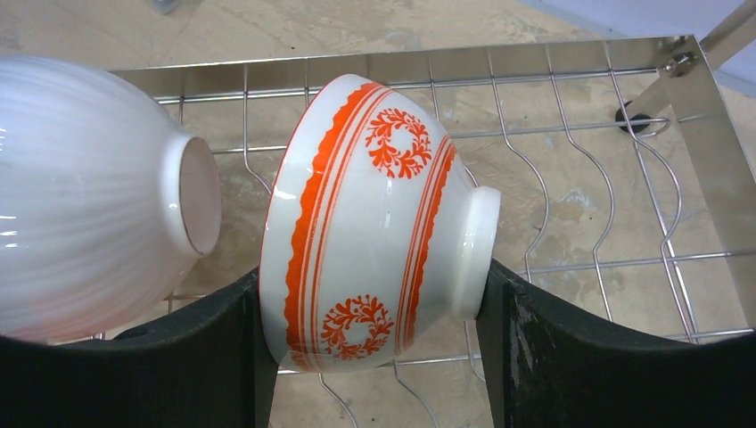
**Question:** I'm about to grab the red floral bowl located at (x=374, y=224). How wide is it?
(A) 64 millimetres
(B) 664 millimetres
(C) 140 millimetres
(D) 305 millimetres
**Answer:** A

**Question:** The white ribbed bowl located at (x=90, y=197) — depth?
(A) 60 millimetres
(B) 128 millimetres
(C) 13 millimetres
(D) 28 millimetres
**Answer:** B

